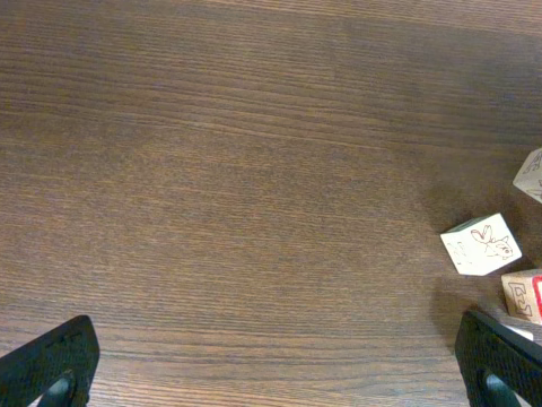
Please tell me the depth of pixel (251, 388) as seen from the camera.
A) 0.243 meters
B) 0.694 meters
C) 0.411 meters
A) 0.243 meters
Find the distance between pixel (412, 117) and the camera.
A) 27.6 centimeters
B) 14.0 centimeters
A) 27.6 centimeters
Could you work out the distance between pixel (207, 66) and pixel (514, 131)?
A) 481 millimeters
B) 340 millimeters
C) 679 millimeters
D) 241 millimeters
D) 241 millimeters
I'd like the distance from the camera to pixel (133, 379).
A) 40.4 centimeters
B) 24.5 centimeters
B) 24.5 centimeters
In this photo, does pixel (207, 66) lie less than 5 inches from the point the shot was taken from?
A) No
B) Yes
A) No
